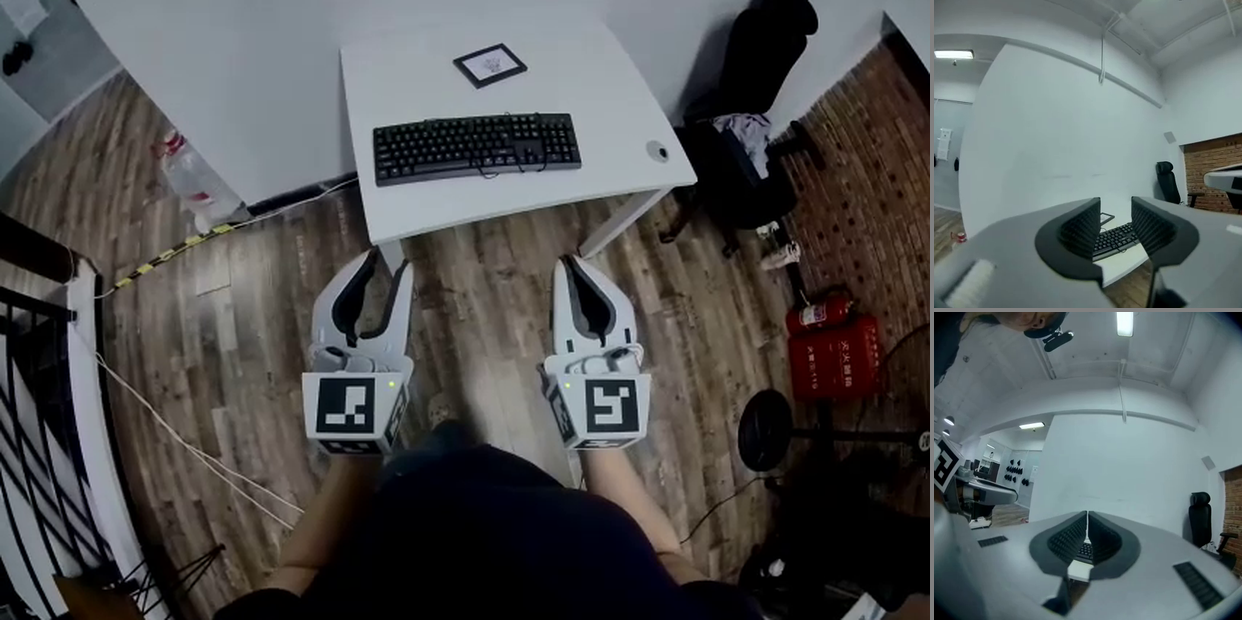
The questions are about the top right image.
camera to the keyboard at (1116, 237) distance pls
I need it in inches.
around 14.9 in
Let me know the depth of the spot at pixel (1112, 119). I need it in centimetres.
around 110.0 cm
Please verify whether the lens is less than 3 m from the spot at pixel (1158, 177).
yes
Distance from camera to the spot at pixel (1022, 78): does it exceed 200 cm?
no
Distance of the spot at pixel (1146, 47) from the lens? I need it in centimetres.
around 150.0 cm
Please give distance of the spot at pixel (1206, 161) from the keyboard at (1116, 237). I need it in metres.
around 1.868 m
